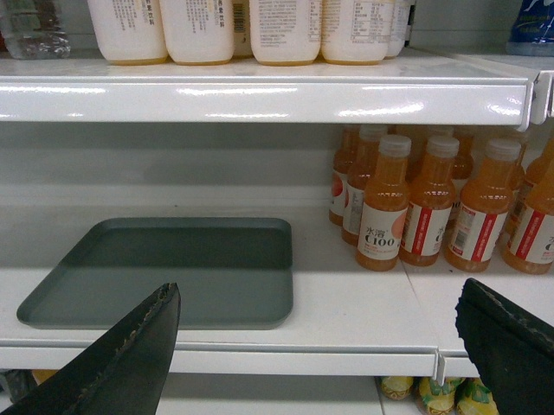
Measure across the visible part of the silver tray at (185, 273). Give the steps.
Real size: about 35.4 cm
Opposite edges: (49, 273), (292, 273)
Apparent size = 292 - 49 = 243 px
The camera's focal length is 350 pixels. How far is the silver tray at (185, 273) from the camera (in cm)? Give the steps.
Distance from the camera = focal length * real size / apparent size = 350 * 35.4 / 243 = 51.0 cm
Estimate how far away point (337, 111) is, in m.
0.257
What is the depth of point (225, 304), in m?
0.455
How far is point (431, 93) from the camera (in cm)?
25.0
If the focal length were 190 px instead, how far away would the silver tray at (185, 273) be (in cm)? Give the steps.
Distance from the camera = focal length * real size / apparent size = 190 * 35.4 / 243 = 27.7 cm
